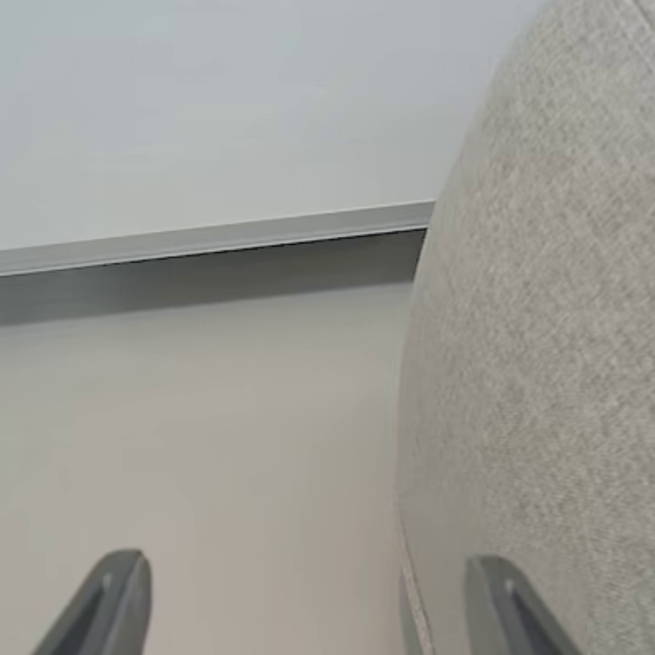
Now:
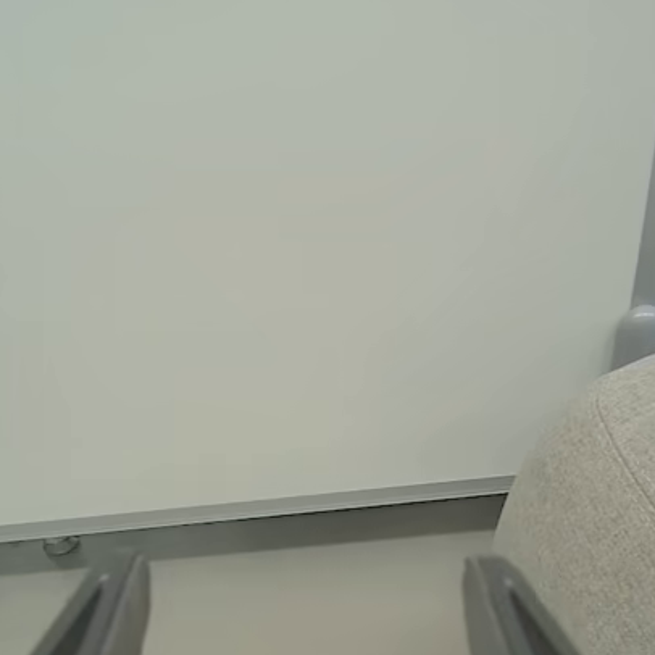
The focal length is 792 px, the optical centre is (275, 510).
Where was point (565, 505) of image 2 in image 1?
[554, 170]
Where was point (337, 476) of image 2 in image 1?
[218, 202]
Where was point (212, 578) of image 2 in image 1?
[60, 349]
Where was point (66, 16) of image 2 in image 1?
out of view
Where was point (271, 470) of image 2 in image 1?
[124, 193]
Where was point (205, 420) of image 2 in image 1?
[16, 113]
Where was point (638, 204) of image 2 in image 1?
out of view
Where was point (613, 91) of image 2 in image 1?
out of view
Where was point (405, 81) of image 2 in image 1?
out of view
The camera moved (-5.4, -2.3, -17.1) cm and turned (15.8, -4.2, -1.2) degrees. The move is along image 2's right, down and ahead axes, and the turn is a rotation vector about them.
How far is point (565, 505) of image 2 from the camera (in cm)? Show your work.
Same point in image 1: (554, 170)
Lens distortion: small
With the camera's turn undone = (554, 170) rotated by (-15.8, 4.2, 1.2) degrees = (602, 407)
Shift in y = 407 - 505 = -98 px
Pixels from centre = 407 - 510 = -103 px
Depth = (focal length * move down - pixels from centre * move ahead) / shift = (792 * (-2.3) - (-103) * (-17.1)) / (-98) = (-1821.6 - 1761.3) / (-98) = -3582.9 / (-98) = 36.6 cm
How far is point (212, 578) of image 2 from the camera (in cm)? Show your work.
Same point in image 1: (60, 349)
Lens distortion: small
With the camera's turn undone = (60, 349) rotated by (-15.8, 4.2, 1.2) degrees = (126, 567)
Shift in x = 126 - 212 = -86 px
Pixels from centre = 126 - 275 = -149 px
Depth = (focal length * move right - pixels from centre * move ahead) / shift = (792 * (-5.4) - (-149) * (-17.1)) / (-86) = (-4276.8 - 2547.9) / (-86) = -6824.7 / (-86) = 79.4 cm
